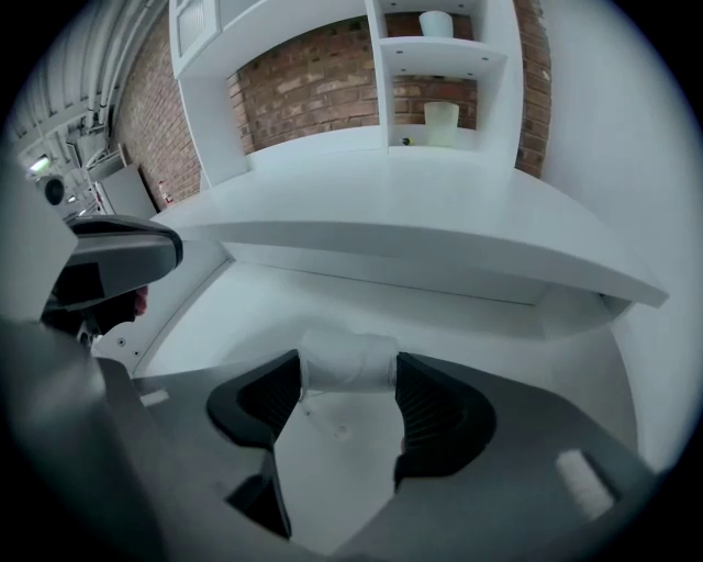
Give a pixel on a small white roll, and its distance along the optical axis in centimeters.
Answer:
[350,360], 8.8 centimeters

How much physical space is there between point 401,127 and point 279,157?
50.7cm

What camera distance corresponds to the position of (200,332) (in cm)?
17.6

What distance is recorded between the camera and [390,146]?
0.31m

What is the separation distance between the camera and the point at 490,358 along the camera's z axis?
0.12 m

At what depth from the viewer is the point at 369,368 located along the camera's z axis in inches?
3.32

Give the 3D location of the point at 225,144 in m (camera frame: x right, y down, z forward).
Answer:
(-0.555, -0.586, 0.506)

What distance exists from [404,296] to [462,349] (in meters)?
0.08

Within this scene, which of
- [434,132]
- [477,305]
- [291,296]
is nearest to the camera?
[477,305]

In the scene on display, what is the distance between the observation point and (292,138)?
59.4 centimetres

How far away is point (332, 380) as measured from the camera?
3.34 inches

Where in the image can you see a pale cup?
[441, 121]

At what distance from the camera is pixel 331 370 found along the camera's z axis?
86mm

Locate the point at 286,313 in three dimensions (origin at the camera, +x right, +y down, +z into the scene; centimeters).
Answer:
(-7.7, 4.4, 18.7)

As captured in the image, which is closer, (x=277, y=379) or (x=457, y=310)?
(x=277, y=379)

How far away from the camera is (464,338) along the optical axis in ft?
0.45

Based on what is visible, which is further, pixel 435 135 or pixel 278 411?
pixel 435 135

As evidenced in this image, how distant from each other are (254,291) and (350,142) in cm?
58.5

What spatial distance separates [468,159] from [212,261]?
53.8cm
